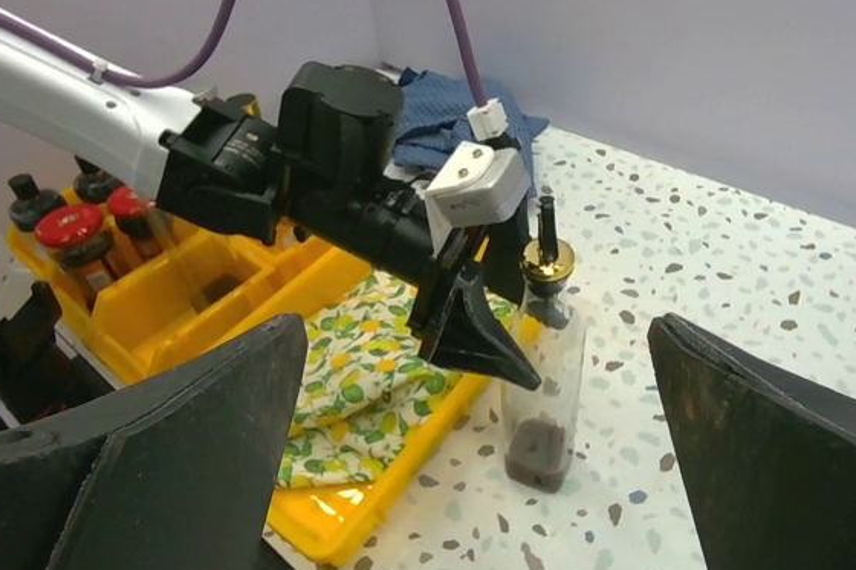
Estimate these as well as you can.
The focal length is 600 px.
In 3D, how far are the fingertips from the lemon-print cloth at (367, 390)?
(A) 42.6cm
(B) 75.9cm
A
